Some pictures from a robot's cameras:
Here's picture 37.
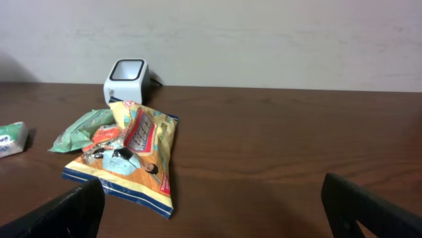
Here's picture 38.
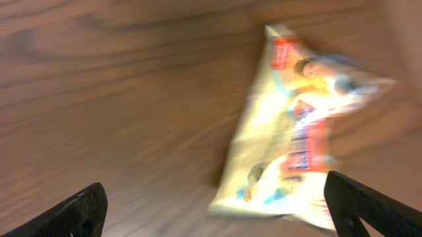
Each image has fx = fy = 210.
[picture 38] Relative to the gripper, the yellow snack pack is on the right.
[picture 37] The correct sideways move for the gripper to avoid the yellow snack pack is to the right.
